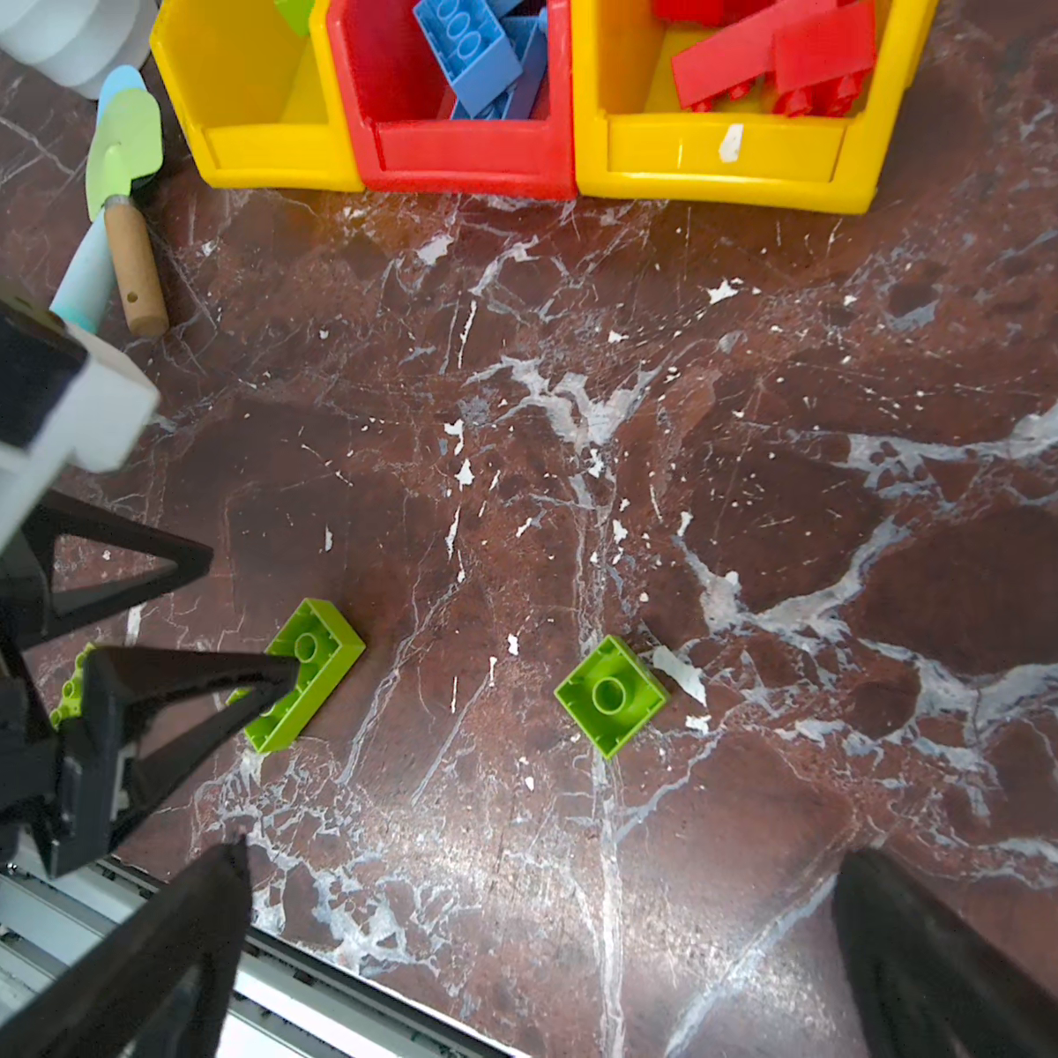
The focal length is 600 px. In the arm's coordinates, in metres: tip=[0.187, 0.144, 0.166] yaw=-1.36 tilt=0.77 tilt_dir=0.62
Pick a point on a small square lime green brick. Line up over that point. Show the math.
Small square lime green brick: pixel (611, 692)
Going straight down, the gripper lands at: (667, 754)
Error right in the image ≈ -0.019 m
Error up in the image ≈ 0.022 m
Image right, in the arm's axes = (cos(yaw), sin(yaw)) = (cos(-1.36), sin(-1.36)) = (0.209, -0.978)
Image up, in the arm's axes = (-sin(yaw), cos(yaw)) = (0.978, 0.209)
Move = error right × image right + error up × image up = -0.019 × (0.209, -0.978) + 0.022 × (0.978, 0.209) = (0.018, 0.023) m
New position = tip + move = (0.187, 0.144) + (0.018, 0.023) = (0.205, 0.167) m
Length of the move = √(0.018² + 0.023²) = 0.029 m
Already lined up (within 0.02 m)? 0.029 ≥ 0.02, so no
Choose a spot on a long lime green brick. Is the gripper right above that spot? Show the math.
Long lime green brick: pixel (317, 637)
Going straight down, the gripper lands at: (667, 754)
Error right in the image ≈ -0.158 m
Error up in the image ≈ 0.046 m
Image right, in the arm's axes = (cos(yaw), sin(yaw)) = (cos(-1.36), sin(-1.36)) = (0.209, -0.978)
Image up, in the arm's axes = (-sin(yaw), cos(yaw)) = (0.978, 0.209)
Move = error right × image right + error up × image up = -0.158 × (0.209, -0.978) + 0.046 × (0.978, 0.209) = (0.012, 0.164) m
New position = tip + move = (0.187, 0.144) + (0.012, 0.164) = (0.199, 0.308) m
Length of the move = √(0.012² + 0.164²) = 0.164 m
Lined up (within 0.02 m)? 0.164 ≥ 0.02, so no
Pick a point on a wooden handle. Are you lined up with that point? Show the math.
Wooden handle: pixel (129, 240)
Going straight down, the gripper lands at: (667, 754)
Error right in the image ≈ -0.318 m
Error up in the image ≈ 0.284 m
Image right, in the arm's axes = (cos(yaw), sin(yaw)) = (cos(-1.36), sin(-1.36)) = (0.209, -0.978)
Image up, in the arm's axes = (-sin(yaw), cos(yaw)) = (0.978, 0.209)
Move = error right × image right + error up × image up = -0.318 × (0.209, -0.978) + 0.284 × (0.978, 0.209) = (0.211, 0.370) m
New position = tip + move = (0.187, 0.144) + (0.211, 0.370) = (0.398, 0.514) m
Length of the move = √(0.211² + 0.370²) = 0.426 m
Lined up (within 0.02 m)? 0.426 ≥ 0.02, so no
